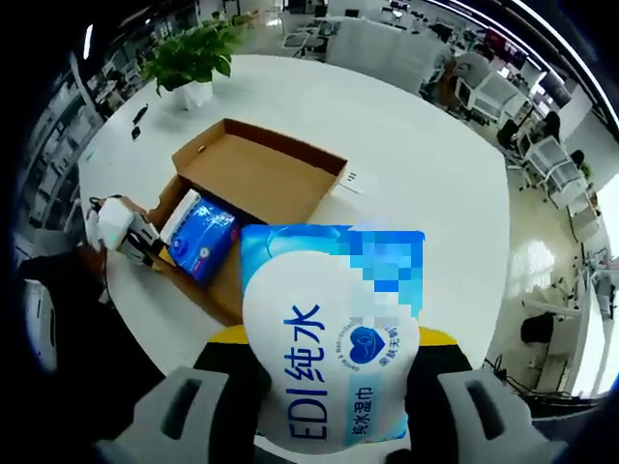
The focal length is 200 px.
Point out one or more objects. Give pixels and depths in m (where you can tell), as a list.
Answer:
- blue pack (201, 238): 0.303 m
- small white card (352, 180): 0.439 m
- box (253, 179): 0.328 m
- potted plant (191, 60)
- round white table (416, 184): 0.451 m

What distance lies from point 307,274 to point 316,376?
0.144ft

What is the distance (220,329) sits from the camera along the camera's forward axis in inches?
12.21

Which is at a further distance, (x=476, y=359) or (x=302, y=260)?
(x=476, y=359)

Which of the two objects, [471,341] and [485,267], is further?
[485,267]

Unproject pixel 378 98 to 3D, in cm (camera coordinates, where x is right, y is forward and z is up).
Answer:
(19.5, 59.4, 49.8)

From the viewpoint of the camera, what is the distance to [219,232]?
311 millimetres

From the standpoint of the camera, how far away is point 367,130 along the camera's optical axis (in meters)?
0.510

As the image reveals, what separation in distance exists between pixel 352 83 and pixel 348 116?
0.847ft

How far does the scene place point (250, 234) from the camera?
3.40 inches

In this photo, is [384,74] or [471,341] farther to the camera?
[384,74]

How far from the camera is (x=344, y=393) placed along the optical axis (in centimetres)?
6.7

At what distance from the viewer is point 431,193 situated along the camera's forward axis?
1.460 ft

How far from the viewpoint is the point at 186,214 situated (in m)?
0.317

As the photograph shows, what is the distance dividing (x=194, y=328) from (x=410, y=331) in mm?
389

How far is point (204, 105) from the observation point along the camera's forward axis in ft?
1.796

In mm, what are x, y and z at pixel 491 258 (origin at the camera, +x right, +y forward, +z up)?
(430, 392, -57)

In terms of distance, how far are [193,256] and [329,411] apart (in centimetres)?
31.8
